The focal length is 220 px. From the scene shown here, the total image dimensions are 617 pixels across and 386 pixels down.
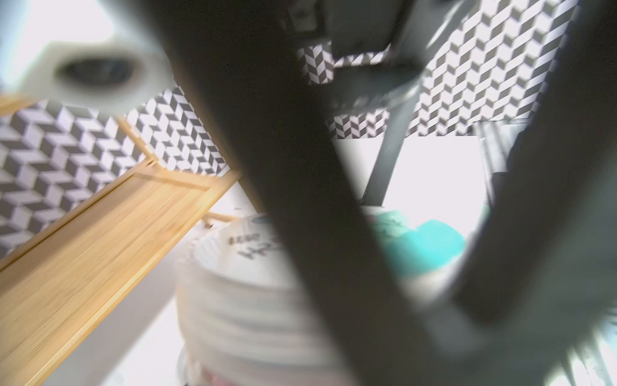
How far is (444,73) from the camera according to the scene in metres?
0.50

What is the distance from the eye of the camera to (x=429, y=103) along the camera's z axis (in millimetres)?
545

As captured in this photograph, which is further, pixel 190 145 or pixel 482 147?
pixel 190 145

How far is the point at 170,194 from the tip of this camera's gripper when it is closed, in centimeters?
29.4

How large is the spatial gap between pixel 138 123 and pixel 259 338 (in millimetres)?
591

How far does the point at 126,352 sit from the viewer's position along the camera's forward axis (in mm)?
337

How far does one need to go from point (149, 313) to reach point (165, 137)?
1.211 feet

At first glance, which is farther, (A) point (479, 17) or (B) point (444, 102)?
(B) point (444, 102)

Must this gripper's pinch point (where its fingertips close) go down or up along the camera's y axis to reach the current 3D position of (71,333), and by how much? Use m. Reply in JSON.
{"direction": "down", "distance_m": 0.048}

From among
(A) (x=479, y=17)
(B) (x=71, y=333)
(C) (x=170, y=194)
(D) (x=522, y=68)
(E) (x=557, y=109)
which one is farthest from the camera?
(D) (x=522, y=68)

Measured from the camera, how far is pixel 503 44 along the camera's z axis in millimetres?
457

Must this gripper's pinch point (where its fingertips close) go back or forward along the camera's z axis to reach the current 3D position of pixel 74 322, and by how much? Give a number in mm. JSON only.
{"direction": "forward", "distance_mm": 92}

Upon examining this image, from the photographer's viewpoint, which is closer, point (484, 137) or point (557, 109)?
point (557, 109)

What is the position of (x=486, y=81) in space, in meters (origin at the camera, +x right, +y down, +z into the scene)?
(0.372, -0.274, 0.502)

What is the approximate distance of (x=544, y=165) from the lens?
1.26 inches

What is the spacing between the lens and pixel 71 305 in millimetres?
199

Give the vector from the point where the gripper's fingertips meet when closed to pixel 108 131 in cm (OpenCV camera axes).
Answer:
(-44.0, -19.4, 34.1)

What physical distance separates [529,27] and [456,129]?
20.9 cm

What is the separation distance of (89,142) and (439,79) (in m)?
0.75

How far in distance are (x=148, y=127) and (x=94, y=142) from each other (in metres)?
0.10

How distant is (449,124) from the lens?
555 mm

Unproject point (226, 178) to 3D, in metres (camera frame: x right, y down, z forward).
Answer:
(-0.134, -0.035, 0.292)

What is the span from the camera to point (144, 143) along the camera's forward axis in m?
0.36

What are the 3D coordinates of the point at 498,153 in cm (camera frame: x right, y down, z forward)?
(36.3, -10.6, 45.6)

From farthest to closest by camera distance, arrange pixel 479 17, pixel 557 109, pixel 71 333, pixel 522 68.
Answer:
pixel 522 68, pixel 479 17, pixel 71 333, pixel 557 109

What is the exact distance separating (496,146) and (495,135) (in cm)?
3.9

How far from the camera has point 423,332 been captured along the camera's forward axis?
35 mm
